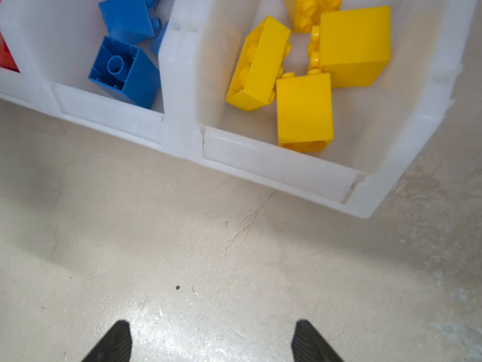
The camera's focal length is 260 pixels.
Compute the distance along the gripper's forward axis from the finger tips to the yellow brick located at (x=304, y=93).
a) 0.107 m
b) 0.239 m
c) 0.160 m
a

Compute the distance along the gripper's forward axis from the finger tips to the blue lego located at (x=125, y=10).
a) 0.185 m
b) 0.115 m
a

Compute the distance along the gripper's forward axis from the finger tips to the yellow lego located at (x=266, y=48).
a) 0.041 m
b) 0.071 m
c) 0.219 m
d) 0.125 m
d

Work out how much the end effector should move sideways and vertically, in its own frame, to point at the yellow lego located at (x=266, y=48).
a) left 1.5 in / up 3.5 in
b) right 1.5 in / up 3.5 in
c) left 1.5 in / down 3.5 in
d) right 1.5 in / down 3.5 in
b

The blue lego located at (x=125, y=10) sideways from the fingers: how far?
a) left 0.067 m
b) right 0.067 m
a

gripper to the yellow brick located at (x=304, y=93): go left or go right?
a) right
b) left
a

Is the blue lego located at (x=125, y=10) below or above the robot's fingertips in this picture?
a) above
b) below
a

